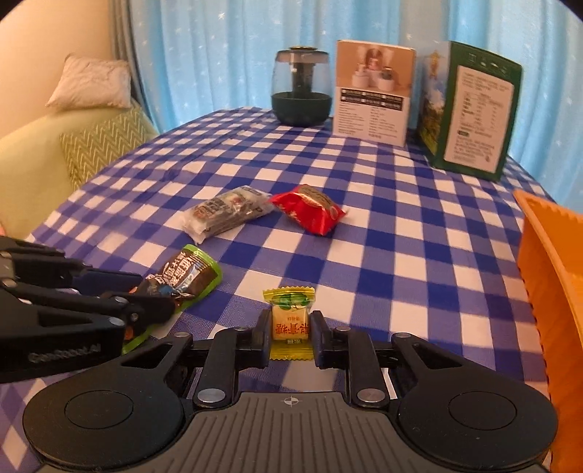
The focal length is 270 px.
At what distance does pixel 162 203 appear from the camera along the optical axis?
0.290 meters

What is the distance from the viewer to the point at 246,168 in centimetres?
34.3

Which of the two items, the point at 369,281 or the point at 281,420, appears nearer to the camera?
the point at 281,420

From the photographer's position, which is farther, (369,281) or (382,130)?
(382,130)

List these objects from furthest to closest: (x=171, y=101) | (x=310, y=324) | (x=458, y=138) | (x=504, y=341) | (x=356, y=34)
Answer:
(x=171, y=101) > (x=356, y=34) > (x=458, y=138) > (x=504, y=341) > (x=310, y=324)

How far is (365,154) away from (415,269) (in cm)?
23.8

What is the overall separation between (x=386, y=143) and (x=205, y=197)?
1.069 feet

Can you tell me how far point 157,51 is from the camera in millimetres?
905

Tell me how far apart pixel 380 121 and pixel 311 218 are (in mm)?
299

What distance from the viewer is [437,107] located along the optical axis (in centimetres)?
32.1

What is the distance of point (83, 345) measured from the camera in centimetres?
7.7

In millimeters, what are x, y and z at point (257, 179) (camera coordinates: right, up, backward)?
(-40, 88, -318)

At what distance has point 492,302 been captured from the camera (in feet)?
0.575

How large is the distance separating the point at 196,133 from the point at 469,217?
0.493 meters

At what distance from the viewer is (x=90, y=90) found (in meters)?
0.815

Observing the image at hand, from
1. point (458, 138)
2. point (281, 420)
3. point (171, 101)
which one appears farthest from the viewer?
point (171, 101)

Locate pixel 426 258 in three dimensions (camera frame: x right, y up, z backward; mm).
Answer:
(118, -6, -215)

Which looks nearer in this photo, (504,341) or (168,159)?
(504,341)

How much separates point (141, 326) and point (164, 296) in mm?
27

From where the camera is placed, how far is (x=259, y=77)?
2.589 feet

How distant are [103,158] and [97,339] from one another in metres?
1.137

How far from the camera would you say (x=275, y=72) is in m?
0.466

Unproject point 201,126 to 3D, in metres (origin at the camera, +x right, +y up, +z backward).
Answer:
(-0.196, 0.279, -0.536)
